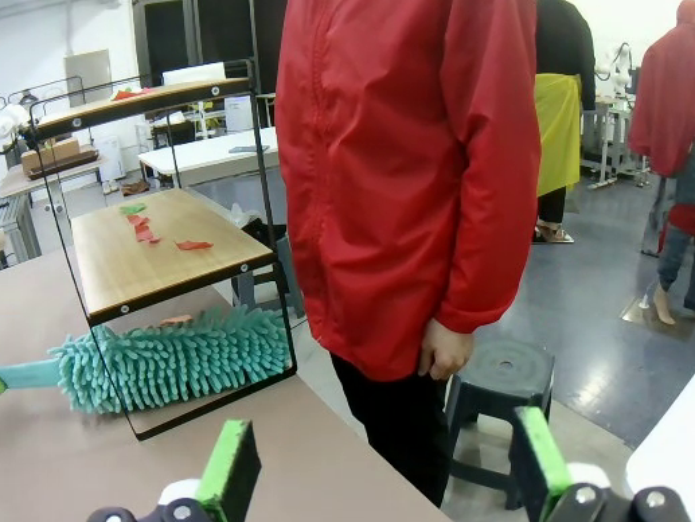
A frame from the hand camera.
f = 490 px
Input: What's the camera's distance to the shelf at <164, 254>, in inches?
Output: 20.9 in
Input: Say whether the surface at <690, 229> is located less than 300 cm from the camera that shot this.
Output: yes
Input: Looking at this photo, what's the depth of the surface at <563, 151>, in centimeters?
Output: 249.1 cm
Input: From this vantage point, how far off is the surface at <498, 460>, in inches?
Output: 54.0 in
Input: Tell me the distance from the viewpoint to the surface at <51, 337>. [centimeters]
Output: 69.3 cm
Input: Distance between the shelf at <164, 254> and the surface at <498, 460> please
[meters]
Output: 1.251 m
